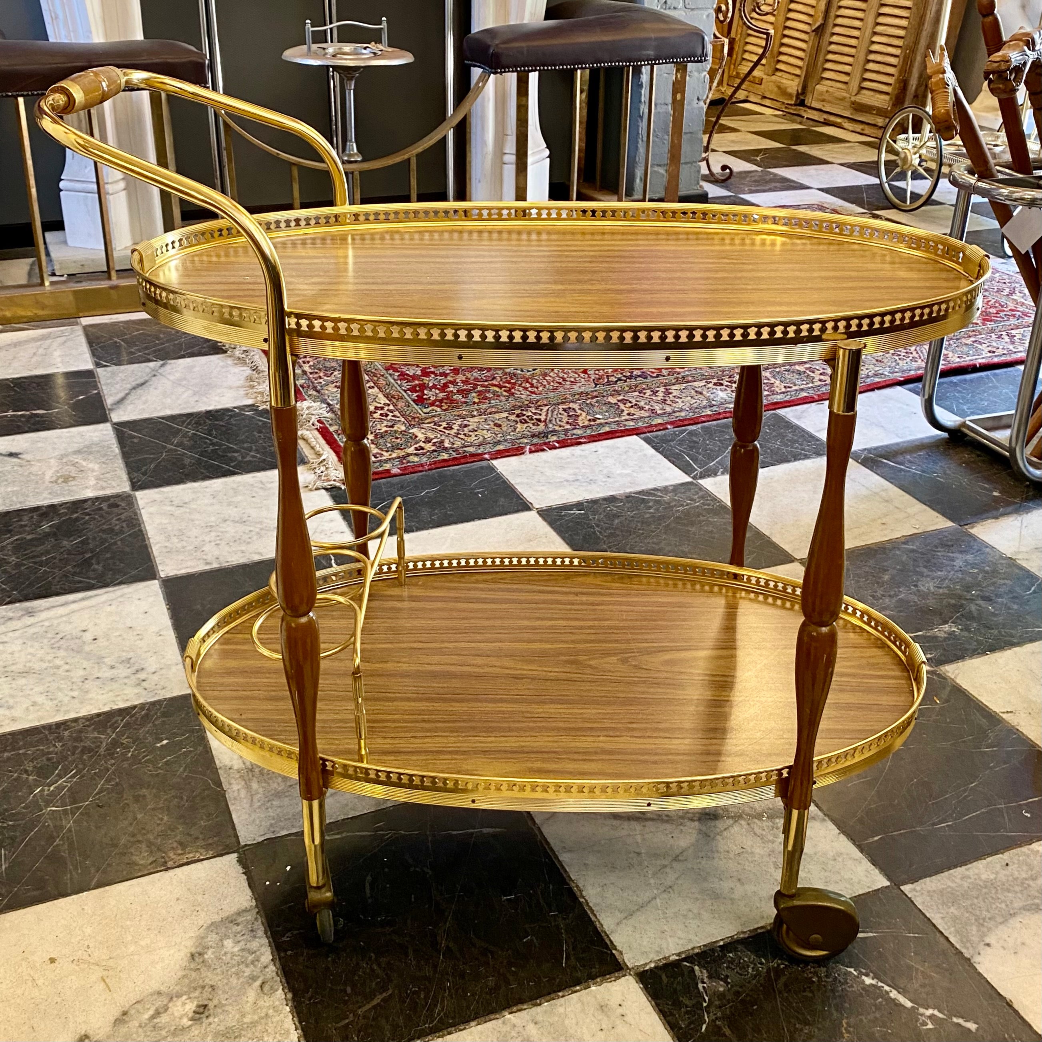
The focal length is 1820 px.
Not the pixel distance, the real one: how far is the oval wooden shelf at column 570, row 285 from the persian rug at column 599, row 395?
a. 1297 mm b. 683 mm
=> a
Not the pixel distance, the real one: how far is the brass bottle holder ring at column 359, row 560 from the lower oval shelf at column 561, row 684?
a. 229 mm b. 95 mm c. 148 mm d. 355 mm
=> a
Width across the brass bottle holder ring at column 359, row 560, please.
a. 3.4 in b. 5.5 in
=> a
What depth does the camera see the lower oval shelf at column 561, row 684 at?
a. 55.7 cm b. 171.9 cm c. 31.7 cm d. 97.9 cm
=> b
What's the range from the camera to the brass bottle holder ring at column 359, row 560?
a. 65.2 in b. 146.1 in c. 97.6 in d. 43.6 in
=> a
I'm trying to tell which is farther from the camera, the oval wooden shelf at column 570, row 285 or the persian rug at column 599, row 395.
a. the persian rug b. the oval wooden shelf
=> a
